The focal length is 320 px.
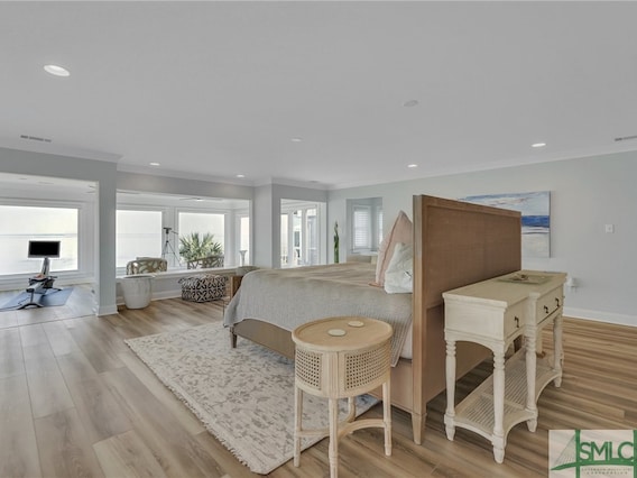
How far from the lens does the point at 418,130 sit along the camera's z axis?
11.7ft

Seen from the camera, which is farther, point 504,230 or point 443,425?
point 504,230

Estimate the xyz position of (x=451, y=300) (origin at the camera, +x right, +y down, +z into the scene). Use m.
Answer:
(0.76, 0.35, 1.85)

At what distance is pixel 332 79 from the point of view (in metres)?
2.36

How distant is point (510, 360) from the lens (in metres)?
2.66

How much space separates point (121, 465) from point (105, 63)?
2447mm

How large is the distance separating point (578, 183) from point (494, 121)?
7.36 feet

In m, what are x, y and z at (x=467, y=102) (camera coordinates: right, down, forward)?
(1.29, -1.19, 2.83)

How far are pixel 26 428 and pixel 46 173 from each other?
11.6 feet

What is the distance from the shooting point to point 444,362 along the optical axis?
2.09 m

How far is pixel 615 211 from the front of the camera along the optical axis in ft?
14.2

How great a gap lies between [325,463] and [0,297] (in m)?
7.51

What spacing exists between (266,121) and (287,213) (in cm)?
575

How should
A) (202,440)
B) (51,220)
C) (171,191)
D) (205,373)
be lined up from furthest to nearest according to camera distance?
(51,220) → (171,191) → (205,373) → (202,440)

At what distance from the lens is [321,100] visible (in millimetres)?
2732

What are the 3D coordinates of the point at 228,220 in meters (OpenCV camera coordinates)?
(-2.87, -0.59, 9.88)

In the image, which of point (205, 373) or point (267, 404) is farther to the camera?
point (205, 373)

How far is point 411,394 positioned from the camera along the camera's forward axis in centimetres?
192

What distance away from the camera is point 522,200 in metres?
4.96

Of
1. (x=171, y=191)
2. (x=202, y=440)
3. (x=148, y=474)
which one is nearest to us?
(x=148, y=474)

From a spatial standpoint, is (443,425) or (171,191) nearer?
(443,425)

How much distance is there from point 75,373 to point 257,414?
178 centimetres

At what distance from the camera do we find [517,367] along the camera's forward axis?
8.66ft
